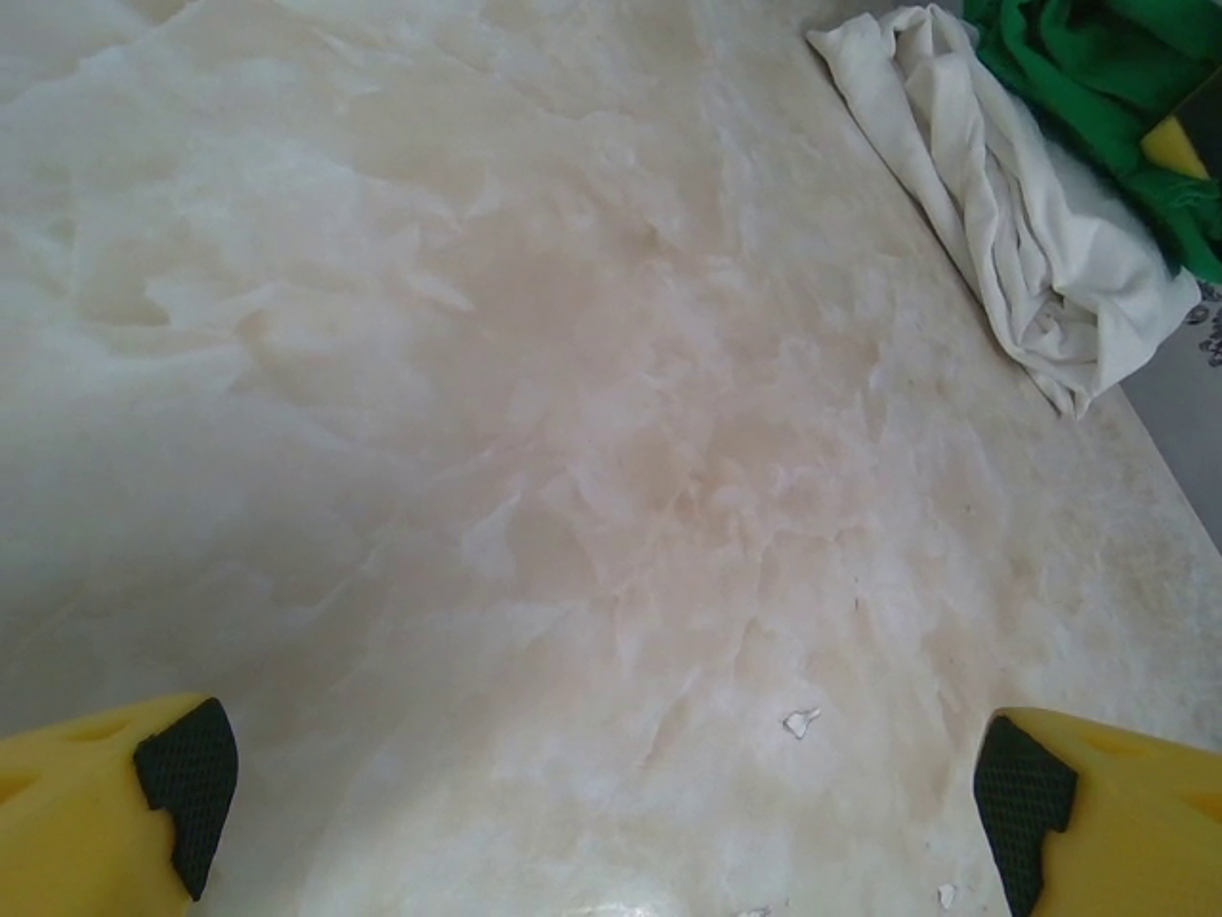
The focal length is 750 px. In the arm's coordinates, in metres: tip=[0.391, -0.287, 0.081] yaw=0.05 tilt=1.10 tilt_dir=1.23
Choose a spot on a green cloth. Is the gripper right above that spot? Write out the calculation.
Green cloth: at (1100, 67)
Where the gripper would land: (399, 782)
Gap right in the picture ≈ 0.251 m
Gap up in the picture ≈ 0.316 m
Picture right, in the arm's axes = (cos(yaw), sin(yaw)) = (cos(0.05), sin(0.05)) = (0.999, 0.050)
Picture up, in the arm's axes = (-sin(yaw), cos(yaw)) = (-0.050, 0.999)
Move = gap right * picture right + gap up * picture up = 0.251 * (0.999, 0.050) + 0.316 * (-0.050, 0.999) = (0.235, 0.328) m
New position = tip + move = (0.391, -0.287) + (0.235, 0.328) = (0.626, 0.041) m
Distance to move = sqrt(0.235^2 + 0.328^2) = 0.403 m
Lined up (within 0.02 m)? 0.403 >= 0.02, so no
